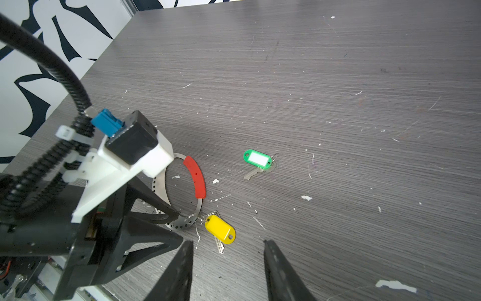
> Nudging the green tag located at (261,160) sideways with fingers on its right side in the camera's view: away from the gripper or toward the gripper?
toward the gripper
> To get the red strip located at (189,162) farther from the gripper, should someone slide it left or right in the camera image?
left
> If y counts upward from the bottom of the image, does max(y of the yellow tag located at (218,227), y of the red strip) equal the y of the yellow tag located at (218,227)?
no
